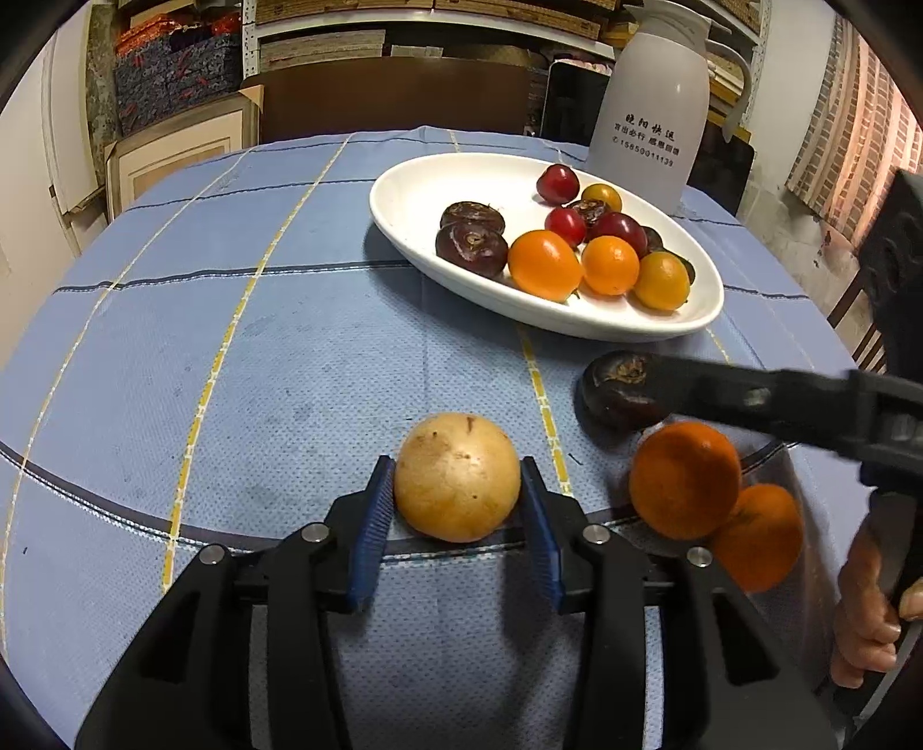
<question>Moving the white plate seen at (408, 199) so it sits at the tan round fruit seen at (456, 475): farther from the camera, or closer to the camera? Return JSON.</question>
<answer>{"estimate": "closer"}</answer>
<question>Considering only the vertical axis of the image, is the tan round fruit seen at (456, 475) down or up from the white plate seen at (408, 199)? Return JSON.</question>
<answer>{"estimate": "down"}</answer>
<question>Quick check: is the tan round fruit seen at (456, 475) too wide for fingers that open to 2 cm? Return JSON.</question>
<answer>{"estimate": true}</answer>
